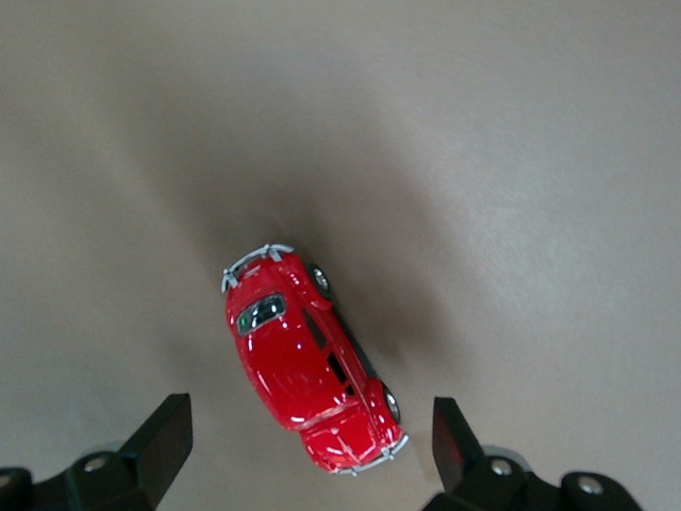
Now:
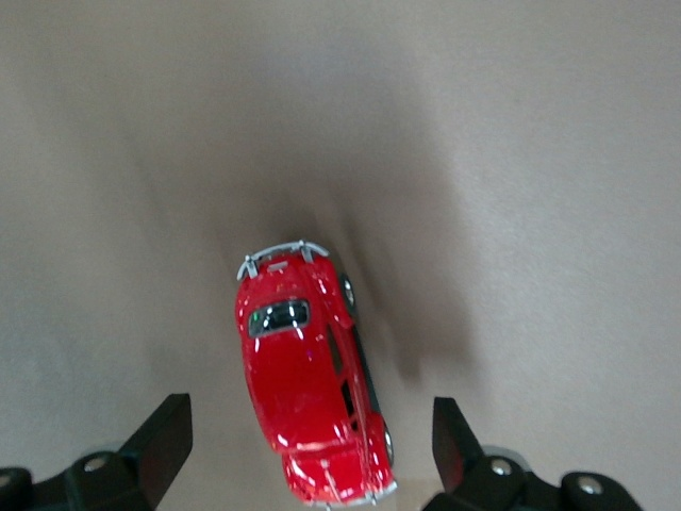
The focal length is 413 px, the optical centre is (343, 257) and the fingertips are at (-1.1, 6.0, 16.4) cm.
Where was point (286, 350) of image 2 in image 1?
[276, 339]
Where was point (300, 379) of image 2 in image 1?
[293, 362]
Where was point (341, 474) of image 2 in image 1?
[351, 437]
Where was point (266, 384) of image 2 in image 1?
[264, 373]
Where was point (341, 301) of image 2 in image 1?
[313, 288]
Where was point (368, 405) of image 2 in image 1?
[363, 372]
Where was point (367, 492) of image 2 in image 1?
[382, 449]
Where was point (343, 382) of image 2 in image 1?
[329, 355]
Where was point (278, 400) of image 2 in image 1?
[278, 385]
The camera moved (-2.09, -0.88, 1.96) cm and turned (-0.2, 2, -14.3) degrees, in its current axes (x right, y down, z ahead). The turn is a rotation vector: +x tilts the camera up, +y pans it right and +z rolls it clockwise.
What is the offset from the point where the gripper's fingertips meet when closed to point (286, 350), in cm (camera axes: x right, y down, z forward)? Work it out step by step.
Same point in image 1: (276, 339)
Lens distortion: small
Without the rotation = (276, 339) rotated by (0.2, -2, 14.3) degrees = (243, 317)
Disparity in x = 243 - 286 = -43 px
Pixels from centre = 243 - 343 = -100 px
Depth = (focal length × move right - pixels from centre × move ahead) / disparity = (413 × (-2.09) - (-100) × 1.96) / (-43) = (-863.17 - (-196)) / (-43) = -667.17 / (-43) = 15.5 cm
Right of the camera = (x - centre x) × depth / focal length = (286 - 343) × 15.5 / 413 = -2.1 cm
Down from the camera = (y - centre y) × depth / focal length = (350 - 257) × 15.5 / 413 = 3.5 cm
From the fingertips = (right, down, depth) - fingertips = (-2.1, 3.5, 15.5) - (-1.1, 6.0, 16.4) = (-1.0, -2.5, -0.9) cm
Would closing now pinch that exact spot? no
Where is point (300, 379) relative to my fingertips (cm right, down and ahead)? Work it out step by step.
Same point in image 1: (293, 362)
Lens distortion: small
Without the rotation = (293, 362) rotated by (0.2, -2, 14.3) degrees = (254, 344)
Disparity in x = 254 - 300 = -46 px
Pixels from centre = 254 - 343 = -89 px
Depth = (focal length × move right - pixels from centre × move ahead) / disparity = (413 × (-2.09) - (-89) × 1.96) / (-46) = (-863.17 - (-174.44)) / (-46) = -688.73 / (-46) = 15.0 cm
Right of the camera = (x - centre x) × depth / focal length = (300 - 343) × 15.0 / 413 = -1.6 cm
Down from the camera = (y - centre y) × depth / focal length = (379 - 257) × 15.0 / 413 = 4.4 cm
From the fingertips = (right, down, depth) - fingertips = (-1.6, 4.4, 15.0) - (-1.1, 6.0, 16.4) = (-0.5, -1.6, -1.4) cm
Would closing now pinch that exact spot? maybe
